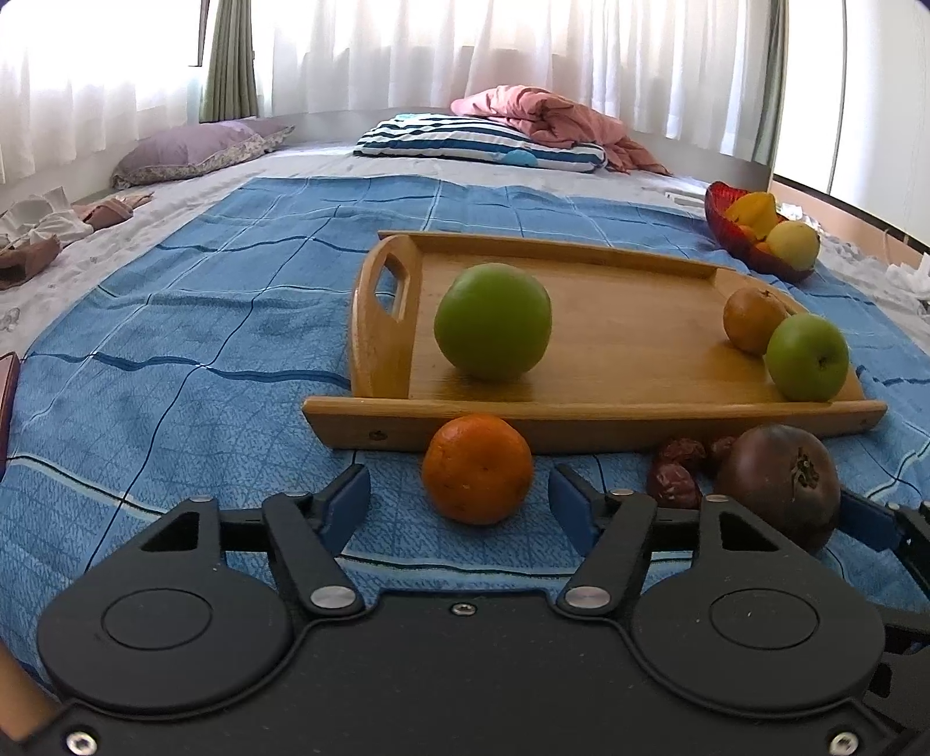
If you counted objects on each side of the photo's vertical midline, which side's count, right or left, would include the dark purple fruit at (779, 483)?
right
To widen the gap between the dark purple fruit at (779, 483) and the small orange at (476, 477), which way in the picture should the dark purple fruit at (779, 483) be slid, right or left?
right
